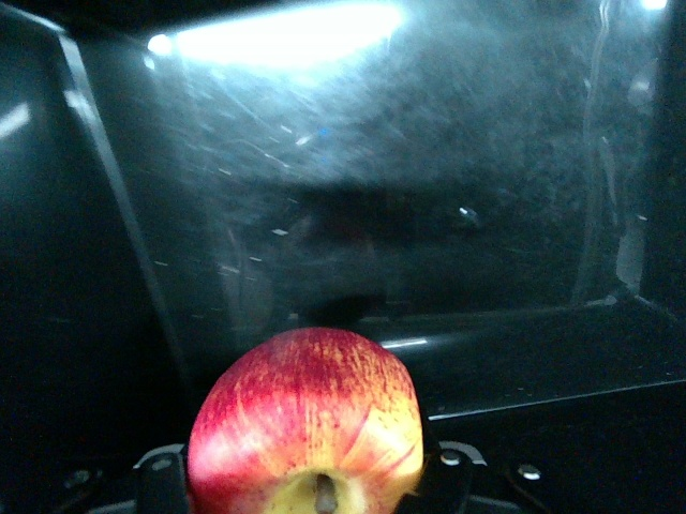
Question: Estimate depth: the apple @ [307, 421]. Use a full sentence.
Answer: Seen from the camera, the apple @ [307, 421] lies at a depth of 9.0 centimetres.

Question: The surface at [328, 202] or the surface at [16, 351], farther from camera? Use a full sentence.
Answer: Ranking the surface at [328, 202] and the surface at [16, 351] by depth, the farther comes out as the surface at [328, 202].

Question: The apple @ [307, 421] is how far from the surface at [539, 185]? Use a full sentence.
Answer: Going straight from the surface at [539, 185] to the apple @ [307, 421] covers 14.8 centimetres.

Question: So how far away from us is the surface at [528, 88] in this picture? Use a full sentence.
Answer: The picture puts the surface at [528, 88] at a depth of 16.9 centimetres.

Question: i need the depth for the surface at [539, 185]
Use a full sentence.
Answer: By my estimate, the surface at [539, 185] is 18.2 centimetres from the camera.

